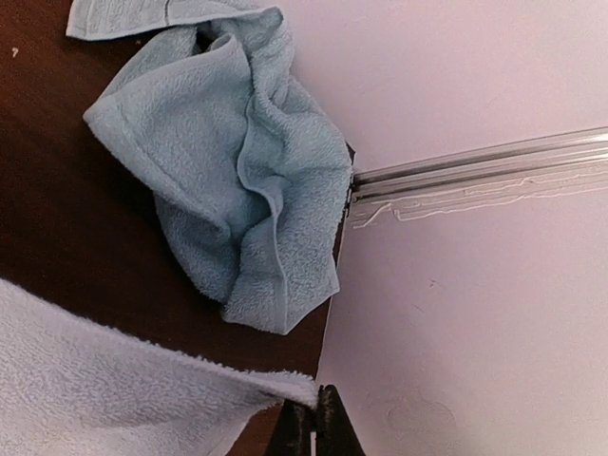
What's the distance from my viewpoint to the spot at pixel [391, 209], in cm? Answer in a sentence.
Seen from the camera, the spot at pixel [391, 209] lies at a depth of 41.0 cm.

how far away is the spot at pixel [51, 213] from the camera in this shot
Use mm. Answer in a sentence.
The spot at pixel [51, 213] appears at a camera distance of 130 mm.

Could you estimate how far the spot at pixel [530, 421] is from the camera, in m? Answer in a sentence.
Along the camera's viewing axis, the spot at pixel [530, 421] is 0.204 m out.

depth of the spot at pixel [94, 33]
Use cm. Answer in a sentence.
The spot at pixel [94, 33] appears at a camera distance of 14.0 cm.

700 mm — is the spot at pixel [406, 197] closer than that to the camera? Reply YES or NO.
YES.

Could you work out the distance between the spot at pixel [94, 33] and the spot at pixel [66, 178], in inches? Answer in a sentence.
The Euclidean distance from the spot at pixel [94, 33] to the spot at pixel [66, 178] measures 3.5 in.

